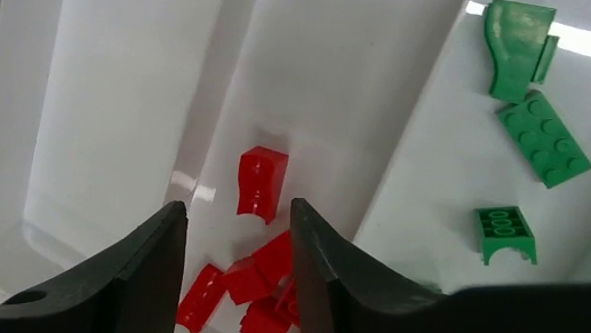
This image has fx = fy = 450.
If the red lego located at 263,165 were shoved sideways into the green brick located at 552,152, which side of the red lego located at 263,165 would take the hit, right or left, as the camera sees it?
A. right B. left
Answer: A
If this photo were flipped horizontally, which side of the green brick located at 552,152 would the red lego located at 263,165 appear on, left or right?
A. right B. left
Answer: A
